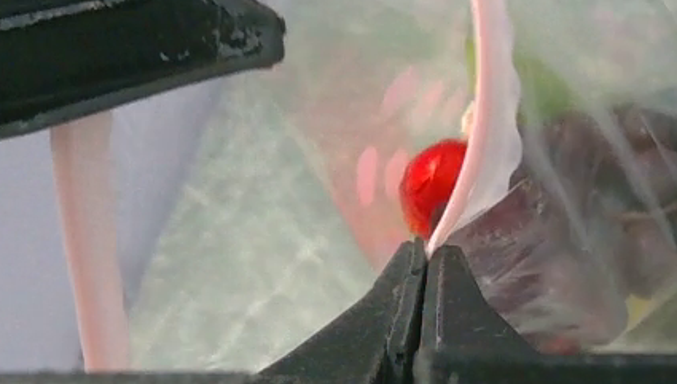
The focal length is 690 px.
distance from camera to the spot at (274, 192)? 58 centimetres
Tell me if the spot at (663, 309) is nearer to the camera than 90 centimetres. Yes
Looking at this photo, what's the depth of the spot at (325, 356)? 9 centimetres
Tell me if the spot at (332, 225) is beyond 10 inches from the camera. Yes
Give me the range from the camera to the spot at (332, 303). 51 centimetres
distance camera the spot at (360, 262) 50 centimetres
